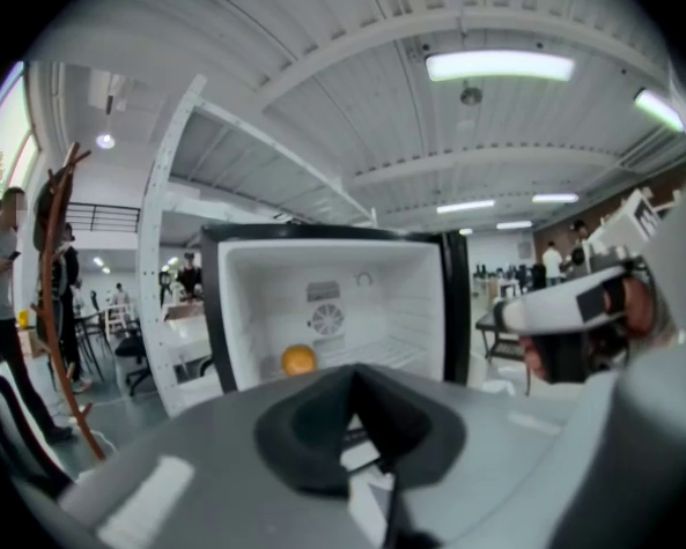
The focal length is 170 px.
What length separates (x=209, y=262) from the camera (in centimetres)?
17.5

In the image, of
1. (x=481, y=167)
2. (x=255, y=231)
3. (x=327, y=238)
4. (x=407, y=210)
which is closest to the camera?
(x=255, y=231)

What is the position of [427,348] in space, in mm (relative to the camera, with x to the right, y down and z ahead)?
(191, 169, 352)

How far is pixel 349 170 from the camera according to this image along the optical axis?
98.48 inches

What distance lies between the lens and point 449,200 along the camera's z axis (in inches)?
134.37

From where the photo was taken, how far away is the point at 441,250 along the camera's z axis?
32.8 cm

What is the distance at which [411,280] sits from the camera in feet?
1.280

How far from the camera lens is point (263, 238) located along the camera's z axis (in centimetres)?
20.1

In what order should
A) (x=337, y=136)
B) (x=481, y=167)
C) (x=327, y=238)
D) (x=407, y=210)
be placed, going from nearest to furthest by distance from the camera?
(x=327, y=238) < (x=337, y=136) < (x=481, y=167) < (x=407, y=210)

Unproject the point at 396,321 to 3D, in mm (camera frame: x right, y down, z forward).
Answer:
(144, 129, 451)

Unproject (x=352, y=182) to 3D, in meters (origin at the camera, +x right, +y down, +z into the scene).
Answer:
(0.140, -1.512, 2.653)

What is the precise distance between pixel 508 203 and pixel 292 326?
5.431 metres

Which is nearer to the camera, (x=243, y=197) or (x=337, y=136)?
(x=243, y=197)

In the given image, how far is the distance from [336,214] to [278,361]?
158.1 cm

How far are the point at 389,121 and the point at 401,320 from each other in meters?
2.160

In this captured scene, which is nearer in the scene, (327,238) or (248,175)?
(327,238)

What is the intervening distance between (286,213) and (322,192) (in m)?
0.500

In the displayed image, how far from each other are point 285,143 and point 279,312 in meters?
1.881

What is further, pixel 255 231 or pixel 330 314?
pixel 330 314

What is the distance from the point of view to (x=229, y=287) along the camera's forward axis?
0.189m

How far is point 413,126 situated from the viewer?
157.4cm

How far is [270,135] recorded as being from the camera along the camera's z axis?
138.2 centimetres

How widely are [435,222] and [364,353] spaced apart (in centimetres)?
524.8
